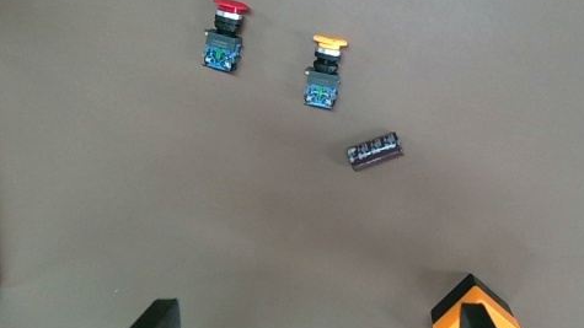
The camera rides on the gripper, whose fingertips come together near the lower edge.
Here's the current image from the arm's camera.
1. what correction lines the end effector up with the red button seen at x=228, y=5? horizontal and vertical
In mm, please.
125mm left; 166mm up.
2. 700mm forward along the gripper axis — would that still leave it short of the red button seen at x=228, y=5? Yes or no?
No.
